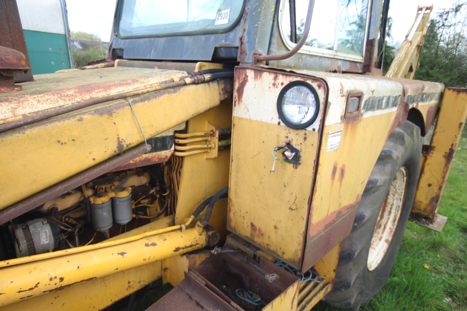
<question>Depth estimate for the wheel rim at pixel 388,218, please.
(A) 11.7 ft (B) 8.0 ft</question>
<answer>(B)</answer>
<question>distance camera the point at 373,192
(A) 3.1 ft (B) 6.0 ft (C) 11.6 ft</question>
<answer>(B)</answer>
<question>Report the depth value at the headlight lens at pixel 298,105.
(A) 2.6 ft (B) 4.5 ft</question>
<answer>(B)</answer>
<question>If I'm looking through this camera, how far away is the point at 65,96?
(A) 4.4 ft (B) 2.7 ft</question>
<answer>(A)</answer>
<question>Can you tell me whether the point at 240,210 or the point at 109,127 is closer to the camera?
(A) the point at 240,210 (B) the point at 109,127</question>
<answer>(B)</answer>
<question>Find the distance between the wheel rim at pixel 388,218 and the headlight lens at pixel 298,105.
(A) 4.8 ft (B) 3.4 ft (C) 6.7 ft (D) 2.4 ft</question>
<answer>(A)</answer>
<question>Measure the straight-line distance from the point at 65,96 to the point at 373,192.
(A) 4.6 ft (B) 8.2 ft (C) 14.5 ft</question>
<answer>(A)</answer>
